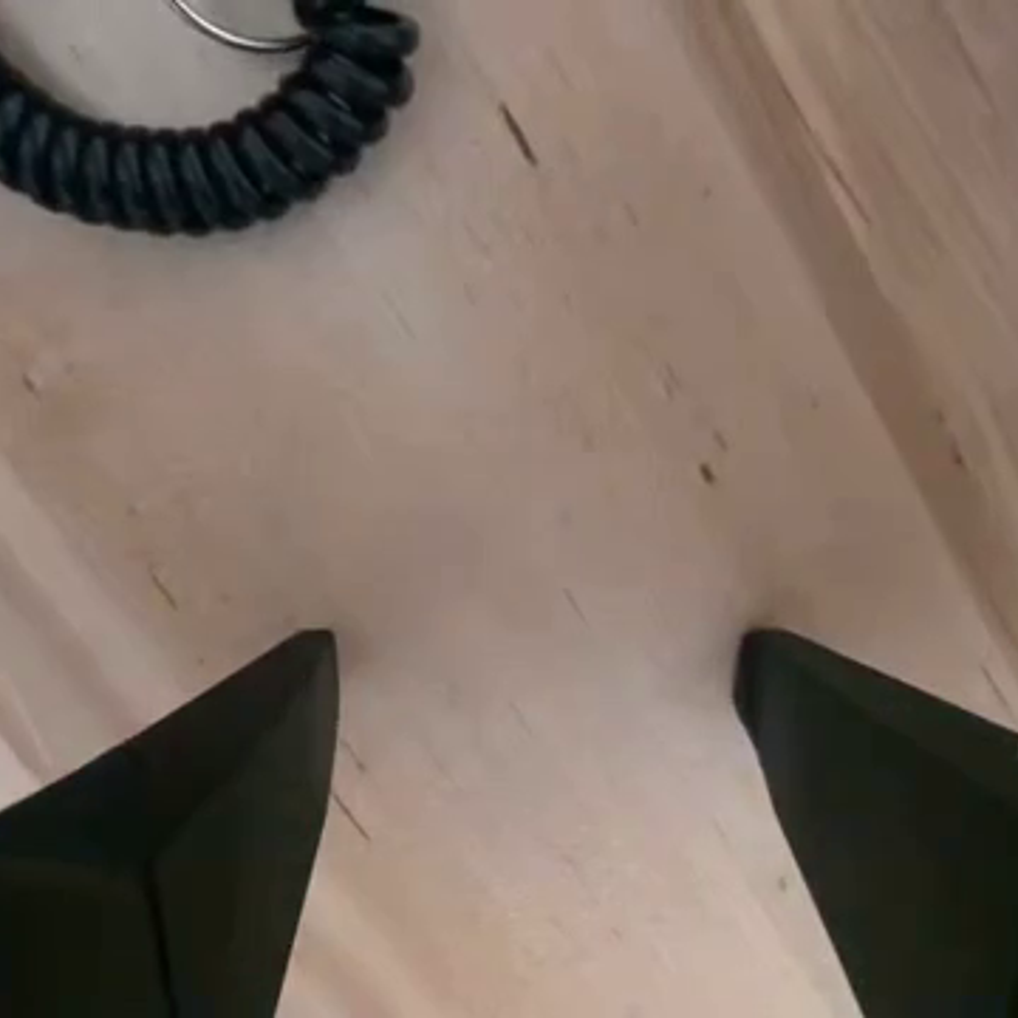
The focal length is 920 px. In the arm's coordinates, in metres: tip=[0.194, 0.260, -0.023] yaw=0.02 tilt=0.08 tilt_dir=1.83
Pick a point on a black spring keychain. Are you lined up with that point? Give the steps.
Black spring keychain: at (139, 142)
Going straight down, the gripper lands at: (556, 676)
Error right in the image ≈ -0.043 m
Error up in the image ≈ 0.060 m
Image right, in the arm's axes = (cos(yaw), sin(yaw)) = (cos(0.02), sin(0.02)) = (1.000, 0.020)
Image up, in the arm's axes = (-sin(yaw), cos(yaw)) = (-0.020, 1.000)
Move = error right * image right + error up * image up = -0.043 * (1.000, 0.020) + 0.060 * (-0.020, 1.000) = (-0.044, 0.059) m
New position = tip + move = (0.194, 0.260) + (-0.044, 0.059) = (0.150, 0.319) m
Length of the move = sqrt((-0.044)^2 + 0.059^2) = 0.074 m
Lined up (within 0.02 m)? 0.074 >= 0.02, so no
